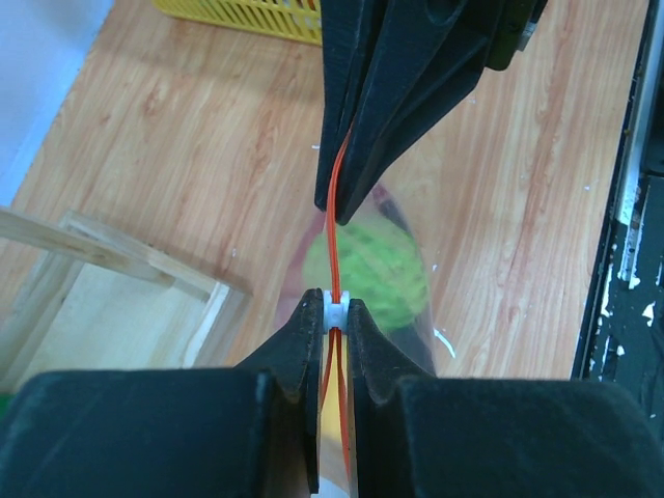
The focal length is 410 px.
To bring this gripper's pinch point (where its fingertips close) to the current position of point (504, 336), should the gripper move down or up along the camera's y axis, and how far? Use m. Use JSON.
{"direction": "down", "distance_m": 0.058}

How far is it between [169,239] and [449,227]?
0.319 m

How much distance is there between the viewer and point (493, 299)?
14.98 inches

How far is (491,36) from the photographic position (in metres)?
0.130

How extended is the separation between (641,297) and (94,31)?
30.73 inches

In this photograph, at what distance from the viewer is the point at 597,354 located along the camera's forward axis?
351 mm

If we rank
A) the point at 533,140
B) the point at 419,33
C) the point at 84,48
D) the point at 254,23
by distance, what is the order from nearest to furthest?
the point at 419,33 < the point at 533,140 < the point at 254,23 < the point at 84,48

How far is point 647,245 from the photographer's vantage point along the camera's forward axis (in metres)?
0.364

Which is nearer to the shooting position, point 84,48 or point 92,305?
point 92,305

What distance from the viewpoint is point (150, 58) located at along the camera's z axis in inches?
22.19

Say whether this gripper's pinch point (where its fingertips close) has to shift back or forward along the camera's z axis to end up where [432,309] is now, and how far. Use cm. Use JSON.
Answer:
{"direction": "forward", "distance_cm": 24.1}

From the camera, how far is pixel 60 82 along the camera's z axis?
58.5 centimetres

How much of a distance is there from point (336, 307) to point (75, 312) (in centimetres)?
46.5

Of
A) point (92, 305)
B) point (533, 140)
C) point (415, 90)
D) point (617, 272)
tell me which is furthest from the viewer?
point (92, 305)

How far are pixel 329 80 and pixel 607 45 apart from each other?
1.468 ft

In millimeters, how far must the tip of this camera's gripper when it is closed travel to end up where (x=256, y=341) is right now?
293

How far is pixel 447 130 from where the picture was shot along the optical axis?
0.436m

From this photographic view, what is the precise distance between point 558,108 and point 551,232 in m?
0.136

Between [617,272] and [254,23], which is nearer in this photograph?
[617,272]

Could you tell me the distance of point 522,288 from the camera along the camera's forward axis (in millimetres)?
378

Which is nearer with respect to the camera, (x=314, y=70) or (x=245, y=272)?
(x=245, y=272)

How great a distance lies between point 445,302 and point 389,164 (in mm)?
262

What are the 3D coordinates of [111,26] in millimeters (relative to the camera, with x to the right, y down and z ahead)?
(-340, -339, 600)

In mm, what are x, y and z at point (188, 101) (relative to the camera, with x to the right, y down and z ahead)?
(-197, -198, 527)

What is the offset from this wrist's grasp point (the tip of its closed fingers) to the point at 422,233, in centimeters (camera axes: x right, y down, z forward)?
(8.6, -3.7, 26.3)

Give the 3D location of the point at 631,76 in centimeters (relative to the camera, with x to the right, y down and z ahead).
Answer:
(29.9, -18.0, 40.8)

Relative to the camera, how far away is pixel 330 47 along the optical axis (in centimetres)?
11.6
